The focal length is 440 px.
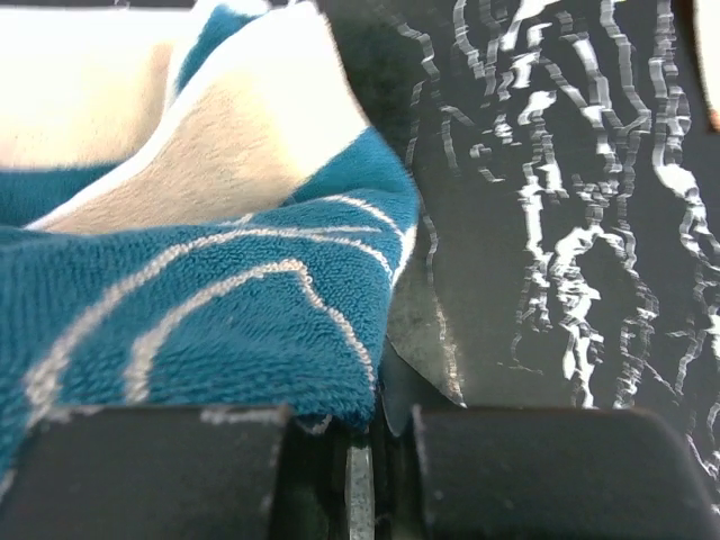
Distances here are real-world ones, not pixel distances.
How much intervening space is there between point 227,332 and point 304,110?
104mm

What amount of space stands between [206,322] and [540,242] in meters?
0.20

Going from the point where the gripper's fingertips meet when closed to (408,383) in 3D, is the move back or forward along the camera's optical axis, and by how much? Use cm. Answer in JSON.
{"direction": "back", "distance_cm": 5.7}

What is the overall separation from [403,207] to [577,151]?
13.7 cm

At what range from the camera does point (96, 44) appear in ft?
0.54

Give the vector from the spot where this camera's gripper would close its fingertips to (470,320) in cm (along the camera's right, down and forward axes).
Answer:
(5.7, 0.4, 8.0)

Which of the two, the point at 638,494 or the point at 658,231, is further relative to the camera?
the point at 658,231

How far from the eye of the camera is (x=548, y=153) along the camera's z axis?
23.1 cm

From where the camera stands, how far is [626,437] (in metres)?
0.03

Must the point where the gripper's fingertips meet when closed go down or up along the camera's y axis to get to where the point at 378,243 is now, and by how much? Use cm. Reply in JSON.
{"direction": "up", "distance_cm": 2.8}

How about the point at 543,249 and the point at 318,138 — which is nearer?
the point at 318,138

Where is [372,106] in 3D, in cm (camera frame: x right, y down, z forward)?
(0.4, -7.8, 20.4)

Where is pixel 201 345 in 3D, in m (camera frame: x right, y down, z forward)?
(-0.028, 0.012, 0.075)

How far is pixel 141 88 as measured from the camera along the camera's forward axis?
0.551 feet

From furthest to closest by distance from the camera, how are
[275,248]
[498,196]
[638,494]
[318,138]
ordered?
[498,196] → [318,138] → [275,248] → [638,494]

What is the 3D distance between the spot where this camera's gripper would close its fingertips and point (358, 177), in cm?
5.6

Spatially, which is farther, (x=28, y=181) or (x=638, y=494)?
(x=28, y=181)

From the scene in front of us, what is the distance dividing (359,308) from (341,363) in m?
0.02

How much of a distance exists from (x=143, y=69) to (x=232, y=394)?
154 mm

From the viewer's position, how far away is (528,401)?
0.24m

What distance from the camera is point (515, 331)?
0.24 meters

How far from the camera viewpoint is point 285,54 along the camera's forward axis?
0.512 feet

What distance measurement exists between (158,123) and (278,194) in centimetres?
5.9

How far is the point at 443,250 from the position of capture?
0.725 ft

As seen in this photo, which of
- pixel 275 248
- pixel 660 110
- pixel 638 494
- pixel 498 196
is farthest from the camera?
pixel 660 110

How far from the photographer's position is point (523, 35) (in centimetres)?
22.1

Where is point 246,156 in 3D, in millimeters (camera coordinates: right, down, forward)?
(-41, -41, 154)
